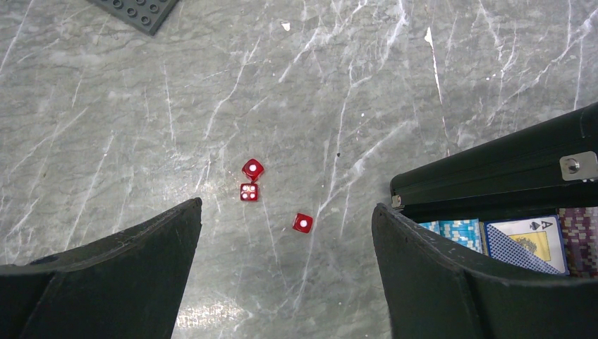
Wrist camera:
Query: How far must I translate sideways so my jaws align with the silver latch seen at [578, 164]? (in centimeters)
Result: right by 11.8 cm
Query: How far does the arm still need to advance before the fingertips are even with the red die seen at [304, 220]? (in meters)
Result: ~0.077 m
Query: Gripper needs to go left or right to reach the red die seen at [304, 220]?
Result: right
